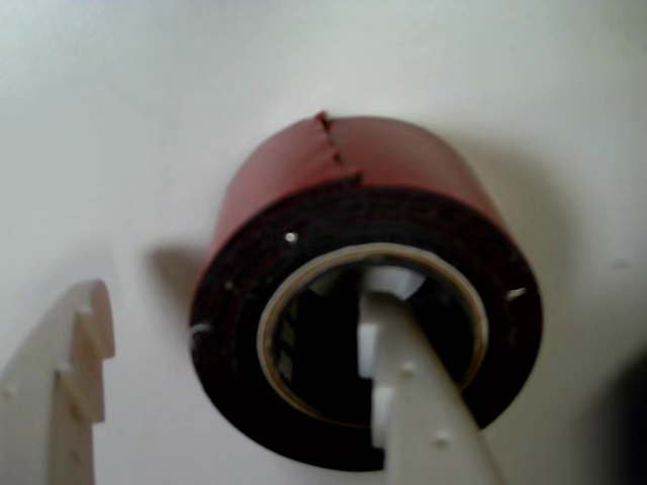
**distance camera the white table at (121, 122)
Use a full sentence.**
The white table at (121, 122) sits 11.7 cm from the camera.

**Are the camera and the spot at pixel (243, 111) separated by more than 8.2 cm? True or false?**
True.

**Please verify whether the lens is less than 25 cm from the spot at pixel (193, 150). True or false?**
True.

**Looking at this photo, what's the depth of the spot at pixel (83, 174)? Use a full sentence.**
The picture puts the spot at pixel (83, 174) at a depth of 12.0 cm.

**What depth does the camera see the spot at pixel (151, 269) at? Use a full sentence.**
Looking through the camera, the spot at pixel (151, 269) is about 13.2 cm away.

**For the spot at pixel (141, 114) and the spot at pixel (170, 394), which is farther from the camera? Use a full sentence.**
Of the spot at pixel (141, 114) and the spot at pixel (170, 394), the more remote from the camera is the spot at pixel (170, 394).

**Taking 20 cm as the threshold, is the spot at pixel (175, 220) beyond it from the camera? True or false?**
False.

